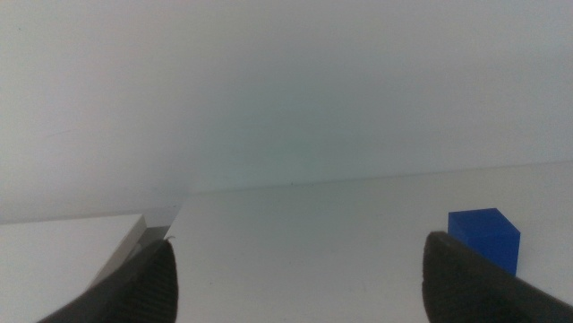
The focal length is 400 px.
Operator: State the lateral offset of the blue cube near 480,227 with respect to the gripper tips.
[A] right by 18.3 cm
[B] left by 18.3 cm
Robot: A
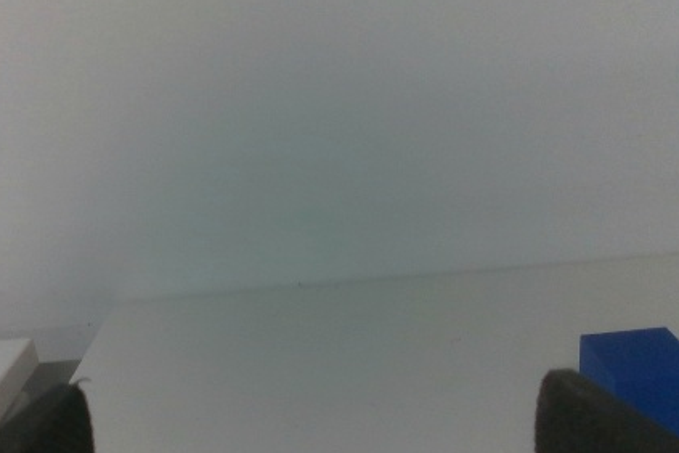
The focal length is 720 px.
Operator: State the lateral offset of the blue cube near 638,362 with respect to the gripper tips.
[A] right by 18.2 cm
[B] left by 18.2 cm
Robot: A
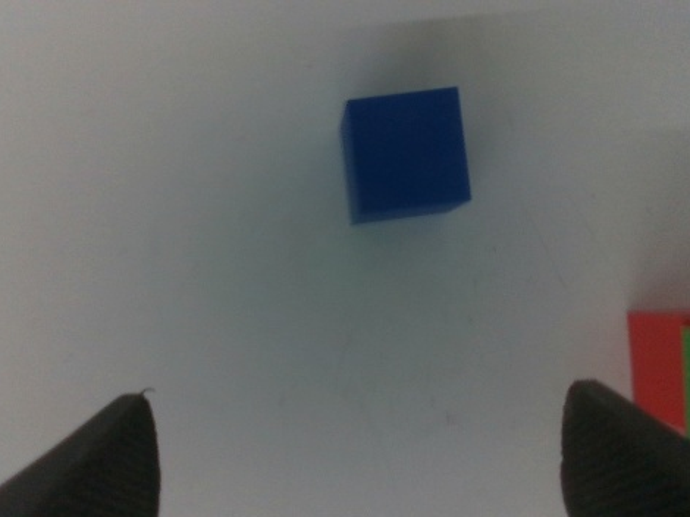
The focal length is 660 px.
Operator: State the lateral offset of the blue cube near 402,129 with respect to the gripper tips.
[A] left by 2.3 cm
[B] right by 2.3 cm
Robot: B
